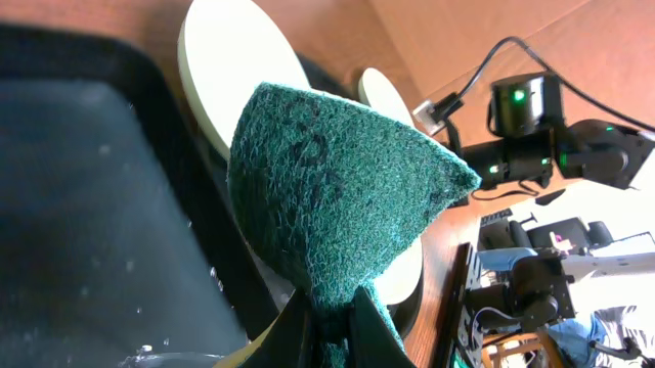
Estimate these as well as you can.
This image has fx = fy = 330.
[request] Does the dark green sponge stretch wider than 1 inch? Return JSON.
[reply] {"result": true}
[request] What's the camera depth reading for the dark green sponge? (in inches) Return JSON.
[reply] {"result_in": 3.3}
